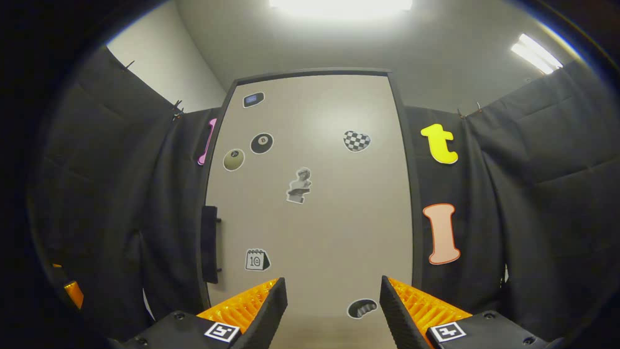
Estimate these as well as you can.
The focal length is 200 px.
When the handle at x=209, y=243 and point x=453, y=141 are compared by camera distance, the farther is point x=453, y=141.
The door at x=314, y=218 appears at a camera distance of 29.9 centimetres.
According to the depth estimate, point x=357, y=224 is 28.4 centimetres from the camera.
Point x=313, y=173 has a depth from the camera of 32.5 centimetres.
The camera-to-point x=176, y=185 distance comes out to 91.0 centimetres.
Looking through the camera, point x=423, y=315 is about 6.6 centimetres away.
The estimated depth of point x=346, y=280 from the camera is 25.7 centimetres.
